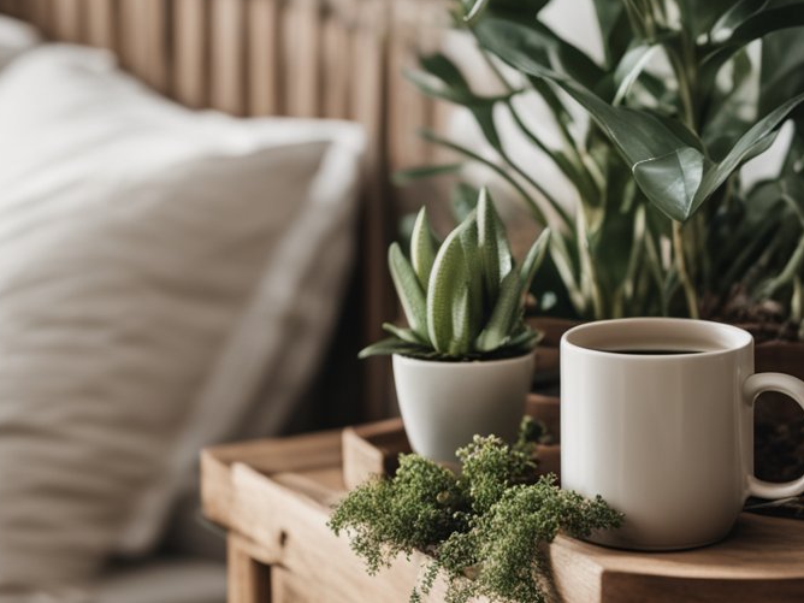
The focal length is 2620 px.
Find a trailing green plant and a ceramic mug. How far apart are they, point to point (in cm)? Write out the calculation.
Trailing green plant: at (471, 526), depth ≈ 136.4 cm
Ceramic mug: at (671, 427), depth ≈ 131.8 cm
Difference in the image plane ≈ 11.2 cm
Depth difference = 136.4 − 131.8 = 4.6 cm
Distance = √(difference in the image plane² + depth difference²) = √(11.2² + 4.6²) = 12.1 cm
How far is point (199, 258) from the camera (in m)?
1.88
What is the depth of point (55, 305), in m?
1.87
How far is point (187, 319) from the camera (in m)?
1.87
